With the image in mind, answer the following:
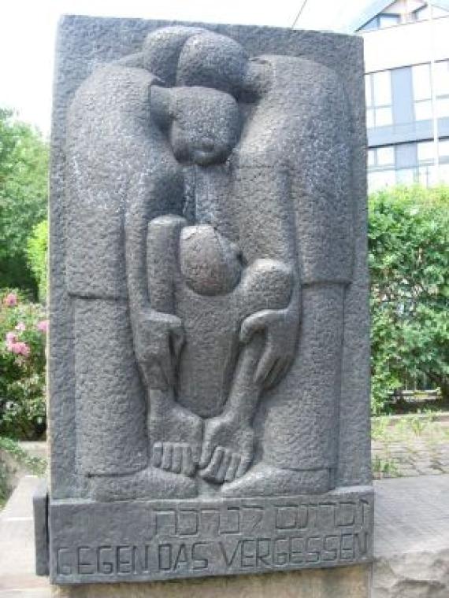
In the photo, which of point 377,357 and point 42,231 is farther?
point 42,231

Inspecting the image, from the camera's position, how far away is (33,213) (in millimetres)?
19828

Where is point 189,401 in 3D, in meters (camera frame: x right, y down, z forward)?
(-0.11, 0.33, 2.20)

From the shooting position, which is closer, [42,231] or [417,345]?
[417,345]

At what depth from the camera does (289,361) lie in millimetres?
2186

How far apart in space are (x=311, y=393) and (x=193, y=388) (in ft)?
1.23

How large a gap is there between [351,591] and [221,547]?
471 millimetres

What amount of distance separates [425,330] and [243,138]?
539cm

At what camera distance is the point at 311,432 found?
218cm

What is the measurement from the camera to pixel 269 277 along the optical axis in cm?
212

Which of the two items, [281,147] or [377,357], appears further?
[377,357]

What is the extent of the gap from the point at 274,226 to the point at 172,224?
313 millimetres

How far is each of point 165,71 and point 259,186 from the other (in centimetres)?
47

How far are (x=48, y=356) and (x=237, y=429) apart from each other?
0.63 metres

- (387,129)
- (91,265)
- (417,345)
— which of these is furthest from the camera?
(387,129)

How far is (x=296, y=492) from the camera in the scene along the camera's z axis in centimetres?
219

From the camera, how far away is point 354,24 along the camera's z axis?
23875mm

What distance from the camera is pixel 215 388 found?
2205mm

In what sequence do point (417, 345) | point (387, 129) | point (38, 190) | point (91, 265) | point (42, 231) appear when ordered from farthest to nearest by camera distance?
point (387, 129) > point (38, 190) > point (42, 231) > point (417, 345) > point (91, 265)

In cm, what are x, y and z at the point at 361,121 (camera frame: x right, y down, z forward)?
(46, -60, 233)

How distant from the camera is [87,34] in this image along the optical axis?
2168mm

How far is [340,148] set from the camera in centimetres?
223

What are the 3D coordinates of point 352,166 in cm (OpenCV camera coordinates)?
(42, -44, 229)
